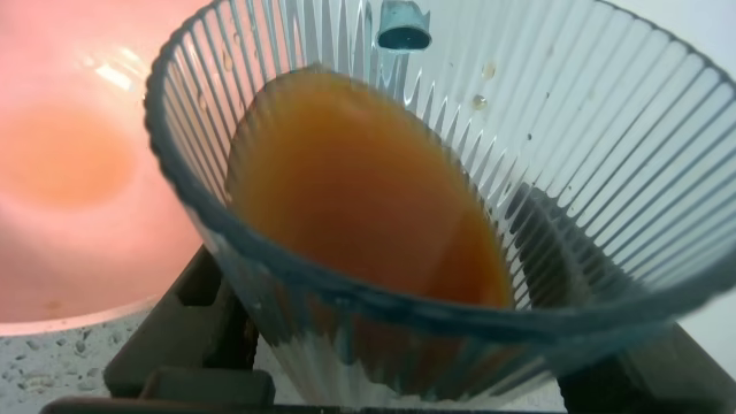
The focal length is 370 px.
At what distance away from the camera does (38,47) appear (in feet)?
0.496

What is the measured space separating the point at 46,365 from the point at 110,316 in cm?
7.5

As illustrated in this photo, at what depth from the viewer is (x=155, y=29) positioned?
6.43 inches

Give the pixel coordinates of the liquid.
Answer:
(368,197)

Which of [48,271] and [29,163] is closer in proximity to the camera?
[48,271]

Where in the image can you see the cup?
[598,150]

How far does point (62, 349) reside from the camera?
146mm

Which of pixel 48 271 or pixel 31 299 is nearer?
pixel 31 299

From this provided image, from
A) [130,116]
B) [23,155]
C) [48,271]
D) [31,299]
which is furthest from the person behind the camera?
[130,116]

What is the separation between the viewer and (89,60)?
0.530ft

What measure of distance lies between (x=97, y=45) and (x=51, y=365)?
0.436 ft

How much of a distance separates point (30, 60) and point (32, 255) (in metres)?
0.082

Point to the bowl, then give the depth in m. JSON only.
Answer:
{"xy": [69, 253], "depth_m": 0.142}

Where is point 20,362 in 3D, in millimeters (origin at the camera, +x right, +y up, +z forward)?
(-128, -56, 138)

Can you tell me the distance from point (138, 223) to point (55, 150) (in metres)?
0.046

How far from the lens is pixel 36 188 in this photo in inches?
5.88

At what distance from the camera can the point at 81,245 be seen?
0.483 feet

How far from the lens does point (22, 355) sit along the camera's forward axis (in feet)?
0.453

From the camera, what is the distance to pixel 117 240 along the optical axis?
0.506 ft

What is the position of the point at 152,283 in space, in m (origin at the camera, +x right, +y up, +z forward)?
(-0.068, -0.023, 0.119)
